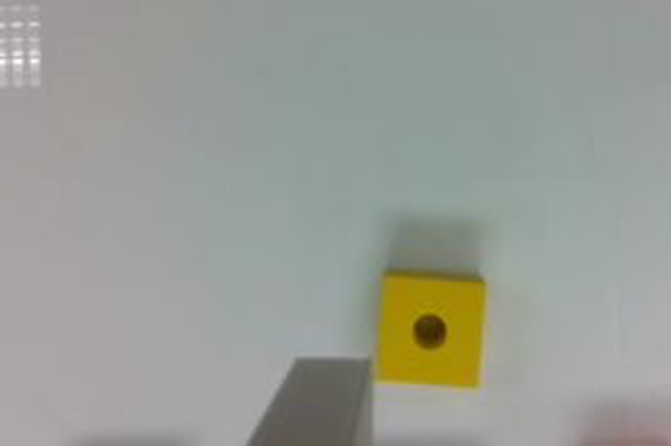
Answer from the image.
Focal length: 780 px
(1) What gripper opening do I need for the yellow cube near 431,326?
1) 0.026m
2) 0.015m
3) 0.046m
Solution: 3
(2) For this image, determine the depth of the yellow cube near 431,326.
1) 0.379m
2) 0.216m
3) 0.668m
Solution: 1
